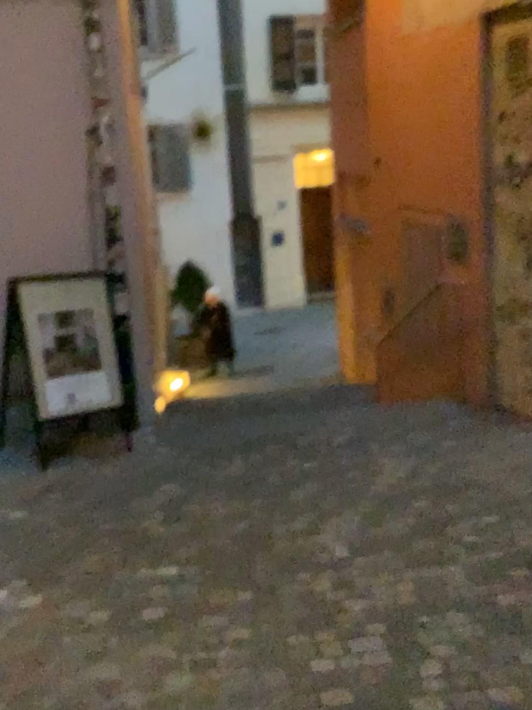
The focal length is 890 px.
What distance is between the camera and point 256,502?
4422mm

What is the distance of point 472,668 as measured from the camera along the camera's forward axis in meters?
2.69

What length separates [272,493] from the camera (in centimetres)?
454

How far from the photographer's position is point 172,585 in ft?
11.4

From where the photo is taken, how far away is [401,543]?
372 centimetres

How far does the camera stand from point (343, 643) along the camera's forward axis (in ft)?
9.57

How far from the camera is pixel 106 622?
3164mm

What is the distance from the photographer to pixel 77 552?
385cm

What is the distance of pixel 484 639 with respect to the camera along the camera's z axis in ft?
9.35
